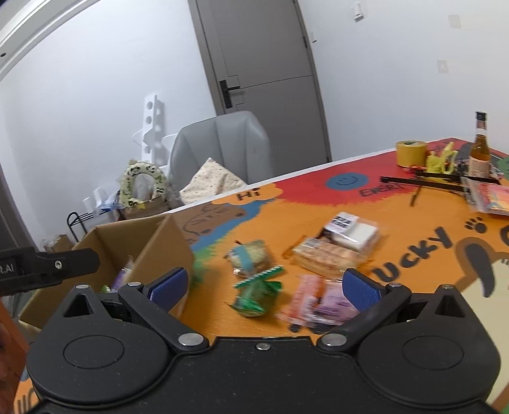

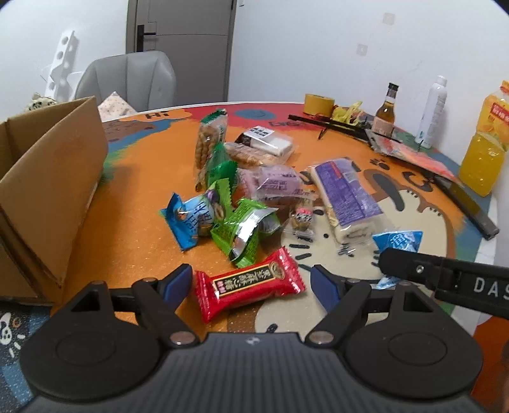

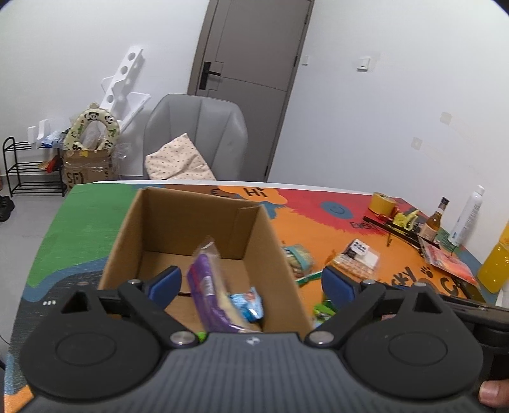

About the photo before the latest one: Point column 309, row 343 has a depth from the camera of 0.2 ft.
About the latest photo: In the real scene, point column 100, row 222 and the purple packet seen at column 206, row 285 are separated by 0.8 ft, point to point.
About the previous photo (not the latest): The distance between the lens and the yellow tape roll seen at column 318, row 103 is 1.7 ft.
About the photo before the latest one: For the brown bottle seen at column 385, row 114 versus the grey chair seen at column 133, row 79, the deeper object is the grey chair.
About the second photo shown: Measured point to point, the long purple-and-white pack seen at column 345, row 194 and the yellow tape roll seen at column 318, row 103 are 1.4 ft apart.
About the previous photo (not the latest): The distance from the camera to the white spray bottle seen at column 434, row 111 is 1.6 ft.
